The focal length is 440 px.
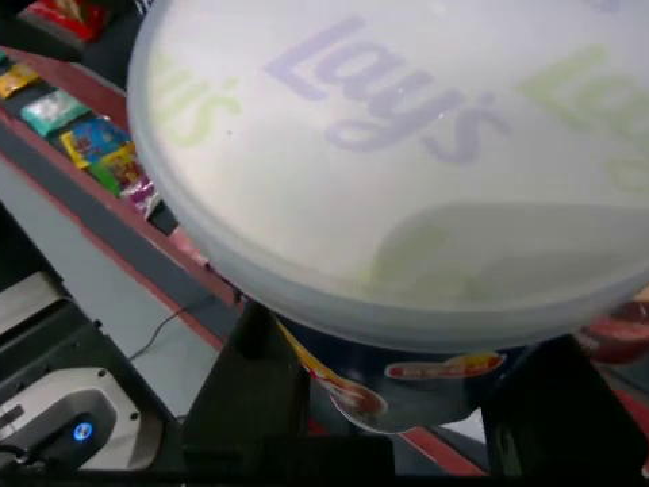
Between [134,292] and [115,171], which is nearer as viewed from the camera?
[115,171]

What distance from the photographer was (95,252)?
1.467 metres

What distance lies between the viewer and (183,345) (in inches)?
49.84

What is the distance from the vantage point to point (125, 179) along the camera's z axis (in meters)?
0.993

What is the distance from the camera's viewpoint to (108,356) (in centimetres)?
47.7

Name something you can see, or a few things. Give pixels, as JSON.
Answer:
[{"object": "blue chip canister", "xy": [445, 161]}]

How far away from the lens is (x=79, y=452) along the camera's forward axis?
42.8cm

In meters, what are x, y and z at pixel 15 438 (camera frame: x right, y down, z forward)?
(-0.275, 0.175, 0.418)

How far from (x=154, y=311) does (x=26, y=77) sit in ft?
2.378

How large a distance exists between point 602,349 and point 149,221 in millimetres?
865

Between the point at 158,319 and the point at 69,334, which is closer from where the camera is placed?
the point at 69,334

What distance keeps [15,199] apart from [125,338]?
2.483 feet

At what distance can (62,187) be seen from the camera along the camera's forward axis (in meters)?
1.562

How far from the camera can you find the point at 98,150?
1.040 meters

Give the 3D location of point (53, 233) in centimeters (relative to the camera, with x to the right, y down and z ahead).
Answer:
(-89.3, -3.2, 153.6)

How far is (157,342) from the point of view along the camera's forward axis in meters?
1.284

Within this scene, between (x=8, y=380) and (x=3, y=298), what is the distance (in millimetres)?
87

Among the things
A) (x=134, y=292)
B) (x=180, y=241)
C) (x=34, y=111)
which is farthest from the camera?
(x=134, y=292)
